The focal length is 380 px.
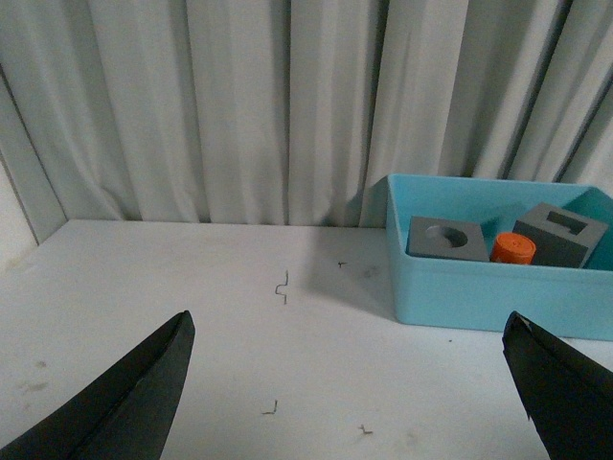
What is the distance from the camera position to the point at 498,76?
0.528 metres

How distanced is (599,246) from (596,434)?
1.952ft

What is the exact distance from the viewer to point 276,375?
1.336 feet

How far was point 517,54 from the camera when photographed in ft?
1.646

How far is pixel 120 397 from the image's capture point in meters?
0.069

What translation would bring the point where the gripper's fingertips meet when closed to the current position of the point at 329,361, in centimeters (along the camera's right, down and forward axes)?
(1.6, 11.8, 32.1)

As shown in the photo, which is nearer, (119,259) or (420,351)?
(420,351)

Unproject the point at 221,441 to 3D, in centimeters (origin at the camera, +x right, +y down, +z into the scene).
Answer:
(-7.7, 18.6, 34.4)

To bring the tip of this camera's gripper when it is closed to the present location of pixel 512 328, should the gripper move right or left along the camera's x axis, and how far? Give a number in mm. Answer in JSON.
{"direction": "right", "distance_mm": 44}

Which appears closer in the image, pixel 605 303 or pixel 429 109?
pixel 605 303

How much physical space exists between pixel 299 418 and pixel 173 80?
1.525 ft

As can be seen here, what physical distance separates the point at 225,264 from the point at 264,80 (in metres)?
0.271

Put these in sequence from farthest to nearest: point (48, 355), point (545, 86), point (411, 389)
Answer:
1. point (545, 86)
2. point (48, 355)
3. point (411, 389)

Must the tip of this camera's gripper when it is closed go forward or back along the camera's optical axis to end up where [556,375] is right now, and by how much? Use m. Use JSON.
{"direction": "back", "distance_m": 0.021}

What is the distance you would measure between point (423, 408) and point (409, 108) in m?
0.382

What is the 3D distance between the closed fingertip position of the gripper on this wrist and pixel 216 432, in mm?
311

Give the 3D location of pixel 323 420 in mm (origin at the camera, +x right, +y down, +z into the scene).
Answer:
(16, 176, 363)

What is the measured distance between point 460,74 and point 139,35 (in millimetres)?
435

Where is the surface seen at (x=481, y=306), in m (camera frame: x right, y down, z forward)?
(0.201, 0.081, 0.437)

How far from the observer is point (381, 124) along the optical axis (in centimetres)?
54.5

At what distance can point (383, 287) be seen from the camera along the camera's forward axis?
0.532m

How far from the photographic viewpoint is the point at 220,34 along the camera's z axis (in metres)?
0.490

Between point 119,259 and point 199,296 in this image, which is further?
point 119,259

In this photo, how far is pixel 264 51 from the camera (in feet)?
1.676

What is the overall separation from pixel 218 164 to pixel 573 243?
1.642 feet

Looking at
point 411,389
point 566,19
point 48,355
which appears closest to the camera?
point 411,389

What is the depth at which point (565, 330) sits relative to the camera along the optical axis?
443 millimetres
